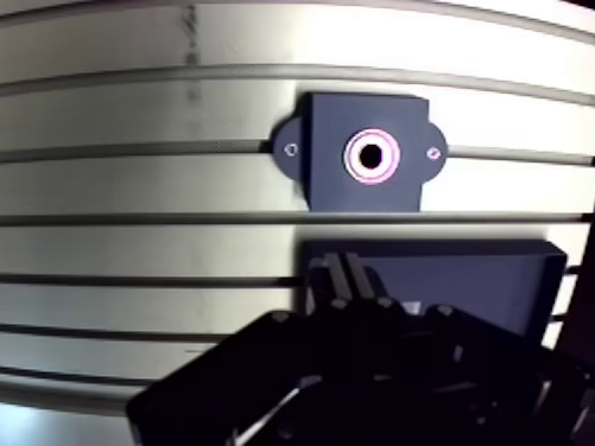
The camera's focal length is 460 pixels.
Operator: So how far away from us is the housing at pixel x=335, y=118 in this picture?
Robot: about 26.9 centimetres
Operator: Work out how far the table at pixel x=56, y=123 is from the camera's viewpoint.
Robot: about 27.5 centimetres
Operator: What's the camera's distance to pixel x=1, y=426?
Robot: about 35.5 centimetres
Operator: How far does the bearing at pixel x=353, y=155 lie from the point of view of this shot?
Robot: about 27.7 centimetres
Operator: Checking: how far is the housing at pixel x=335, y=118 from the table at pixel x=56, y=123?
Robot: about 18.7 centimetres
